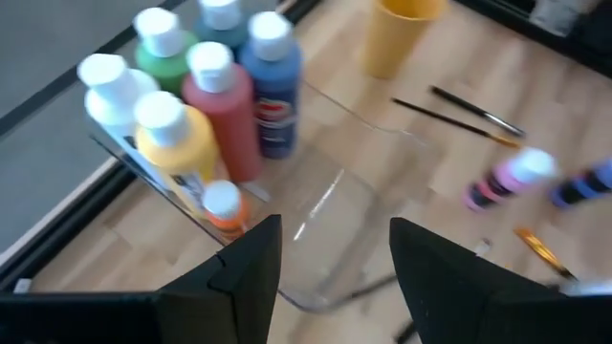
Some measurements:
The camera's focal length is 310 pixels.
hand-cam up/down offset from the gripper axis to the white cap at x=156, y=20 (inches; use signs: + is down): -3
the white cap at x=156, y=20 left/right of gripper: left
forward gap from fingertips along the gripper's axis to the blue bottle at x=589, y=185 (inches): 8
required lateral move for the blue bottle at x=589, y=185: right
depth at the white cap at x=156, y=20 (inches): 8
